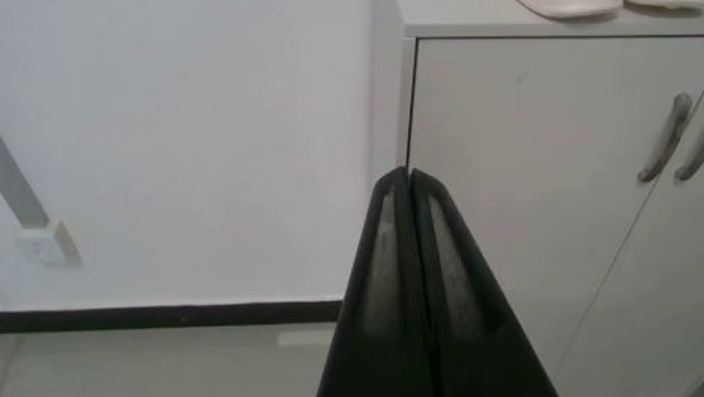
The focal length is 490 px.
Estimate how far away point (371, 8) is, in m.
0.654
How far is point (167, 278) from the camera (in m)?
0.982
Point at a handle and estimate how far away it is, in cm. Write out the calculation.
Location: (676, 125)
Edge pixels: (648, 181), (688, 95)
Apparent size = √((688 - 648)² + (181 - 95)²) = 95 px
Real size ≈ 9.1 cm
Distance from the camera = focal length · real size / apparent size = 490 · 9.1 / 95 = 46.9 cm
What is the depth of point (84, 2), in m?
0.629
